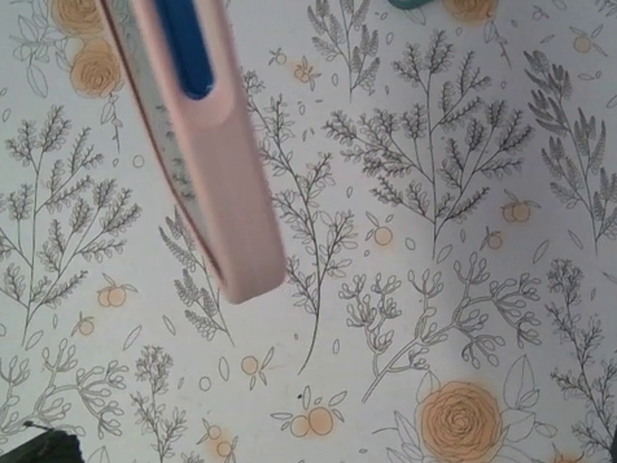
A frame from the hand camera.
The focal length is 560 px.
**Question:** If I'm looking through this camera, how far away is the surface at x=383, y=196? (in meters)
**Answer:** I'd say 0.278 m.

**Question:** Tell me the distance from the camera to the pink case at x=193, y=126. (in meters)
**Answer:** The pink case at x=193, y=126 sits about 0.081 m away.

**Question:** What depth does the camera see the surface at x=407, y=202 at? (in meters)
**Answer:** Roughly 0.277 m from the viewpoint.

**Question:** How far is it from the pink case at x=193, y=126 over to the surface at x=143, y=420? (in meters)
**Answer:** Best guess: 0.217 m.

